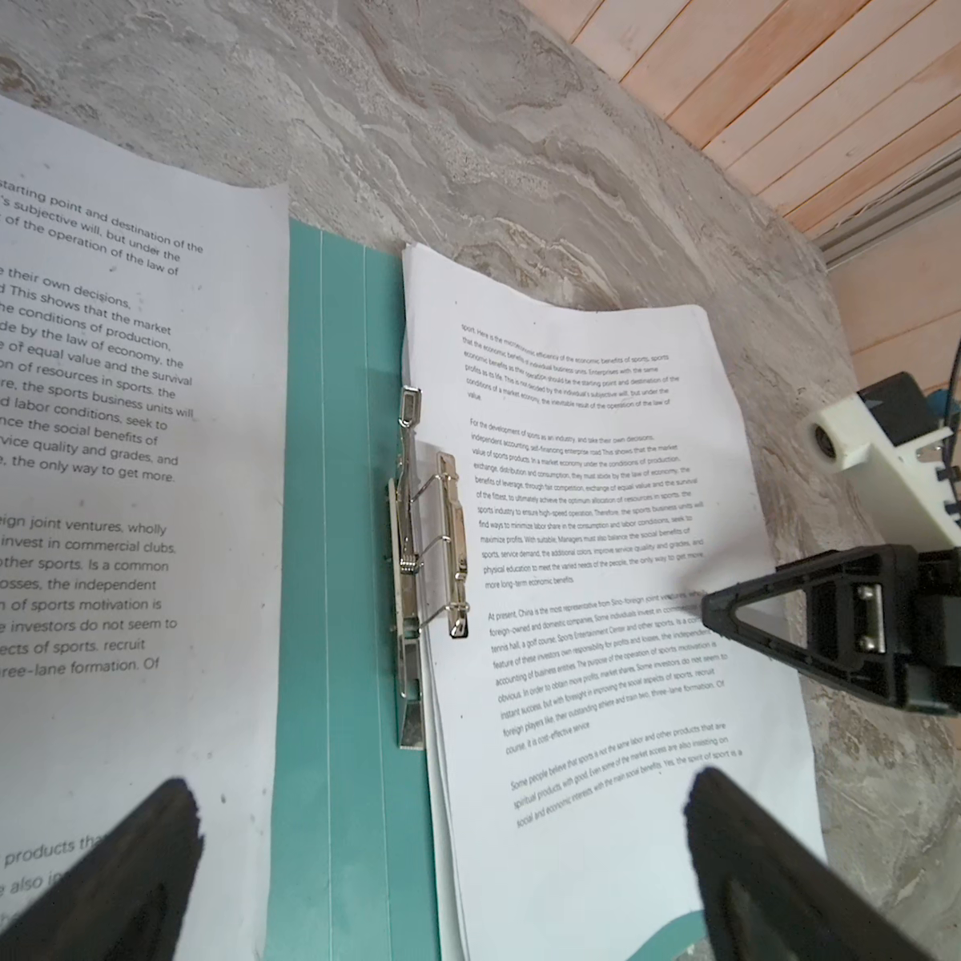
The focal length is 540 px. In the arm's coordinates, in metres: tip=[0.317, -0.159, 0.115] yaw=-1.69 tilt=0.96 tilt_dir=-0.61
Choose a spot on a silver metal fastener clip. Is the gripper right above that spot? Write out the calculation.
Silver metal fastener clip: pixel (428, 549)
Going straight down, the gripper lands at: (259, 760)
Error right in the picture ≈ 0.053 m
Error up in the picture ≈ 0.069 m
Picture right, in the arm's axes = (cos(yaw), sin(yaw)) = (cos(-1.69), sin(-1.69)) = (-0.119, -0.993)
Picture up, in the arm's axes = (-sin(yaw), cos(yaw)) = (0.993, -0.119)
Move = error right * picture right + error up * picture up = 0.053 * (-0.119, -0.993) + 0.069 * (0.993, -0.119) = (0.062, -0.061) m
Goal = tip + move = (0.317, -0.159) + (0.062, -0.061) = (0.379, -0.220) m
Length of the move = sqrt(0.062^2 + (-0.061)^2) = 0.087 m
Lined up (within 0.02 m)? 0.087 >= 0.02, so no
